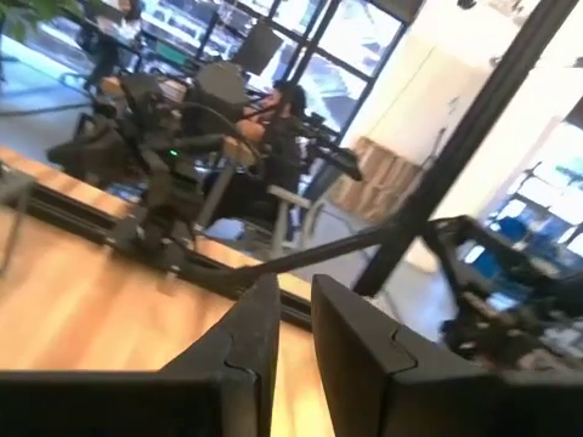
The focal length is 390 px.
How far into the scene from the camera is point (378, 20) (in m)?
4.25

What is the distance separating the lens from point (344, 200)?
15.993ft

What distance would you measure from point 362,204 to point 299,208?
270.1cm

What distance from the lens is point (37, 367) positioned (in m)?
0.38

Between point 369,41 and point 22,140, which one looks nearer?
point 22,140

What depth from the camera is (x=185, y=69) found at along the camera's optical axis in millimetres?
2259

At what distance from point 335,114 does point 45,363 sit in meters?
4.50

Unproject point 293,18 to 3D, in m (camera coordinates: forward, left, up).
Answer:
(3.961, -0.012, 2.005)

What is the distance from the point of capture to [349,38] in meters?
4.32

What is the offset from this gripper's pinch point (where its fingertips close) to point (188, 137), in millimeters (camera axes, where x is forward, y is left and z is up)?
(375, 131, 121)

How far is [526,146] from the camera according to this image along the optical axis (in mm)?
4101

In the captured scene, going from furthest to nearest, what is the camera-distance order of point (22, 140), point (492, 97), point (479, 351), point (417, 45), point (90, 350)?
1. point (417, 45)
2. point (22, 140)
3. point (479, 351)
4. point (492, 97)
5. point (90, 350)

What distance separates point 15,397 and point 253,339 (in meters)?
0.04

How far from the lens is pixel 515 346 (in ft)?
1.95

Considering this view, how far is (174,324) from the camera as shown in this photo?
534 millimetres

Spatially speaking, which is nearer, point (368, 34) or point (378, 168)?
point (368, 34)

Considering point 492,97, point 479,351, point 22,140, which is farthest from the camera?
point 22,140

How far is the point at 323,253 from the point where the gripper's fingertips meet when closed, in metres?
0.54

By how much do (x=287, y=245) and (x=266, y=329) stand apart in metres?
2.29

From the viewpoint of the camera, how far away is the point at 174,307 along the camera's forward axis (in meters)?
0.57

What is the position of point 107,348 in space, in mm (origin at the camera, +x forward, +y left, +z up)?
(439, 214, -152)

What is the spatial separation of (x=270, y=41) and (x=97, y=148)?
2787 millimetres

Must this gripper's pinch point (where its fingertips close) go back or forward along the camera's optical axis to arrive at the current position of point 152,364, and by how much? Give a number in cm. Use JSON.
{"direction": "forward", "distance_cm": 34.4}

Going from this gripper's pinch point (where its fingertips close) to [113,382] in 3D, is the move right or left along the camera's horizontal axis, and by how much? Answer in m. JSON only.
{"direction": "left", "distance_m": 0.018}

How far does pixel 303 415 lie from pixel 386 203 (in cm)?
458.7

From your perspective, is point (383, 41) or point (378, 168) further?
point (378, 168)

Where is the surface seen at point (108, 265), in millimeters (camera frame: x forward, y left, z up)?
(574, 276, -71)
